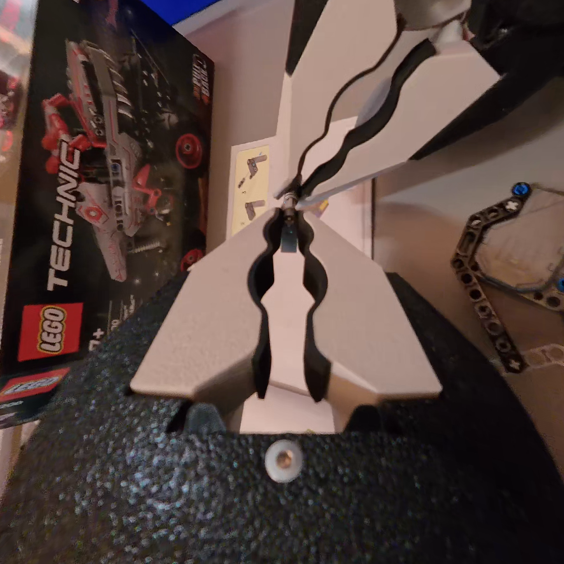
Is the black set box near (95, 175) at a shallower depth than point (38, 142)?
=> no
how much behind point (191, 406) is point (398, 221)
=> It's 130 mm deeper.
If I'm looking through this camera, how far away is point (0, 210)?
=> Its depth is about 178 mm.
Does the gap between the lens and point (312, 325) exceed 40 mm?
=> yes
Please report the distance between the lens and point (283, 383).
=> It's roughly 239 mm from the lens.
